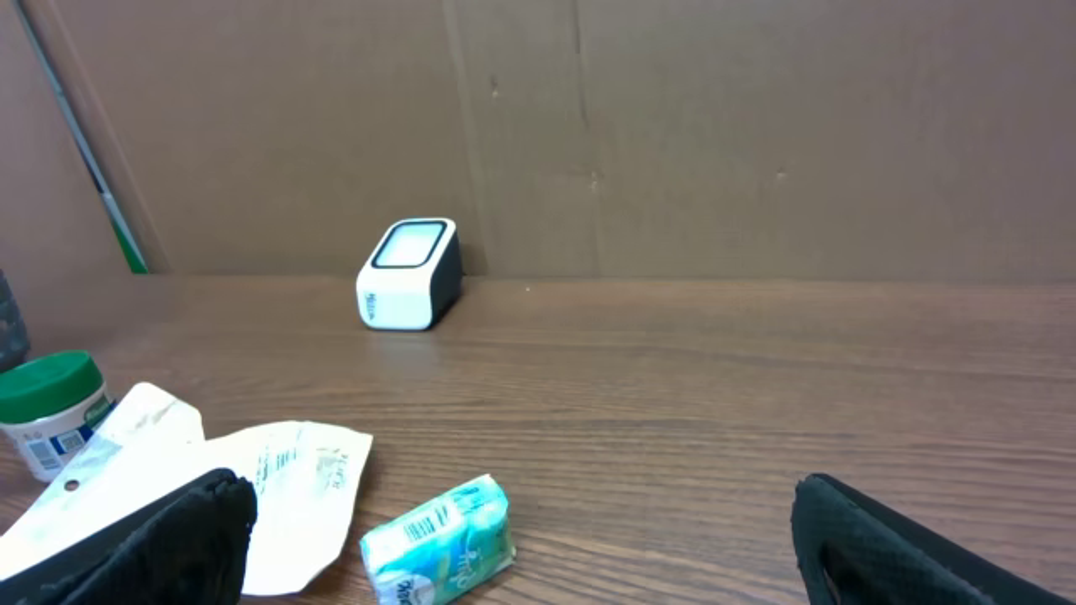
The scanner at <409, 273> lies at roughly 23 inches from the camera.
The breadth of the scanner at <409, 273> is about 5 inches.
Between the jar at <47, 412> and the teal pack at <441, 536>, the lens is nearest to the teal pack.
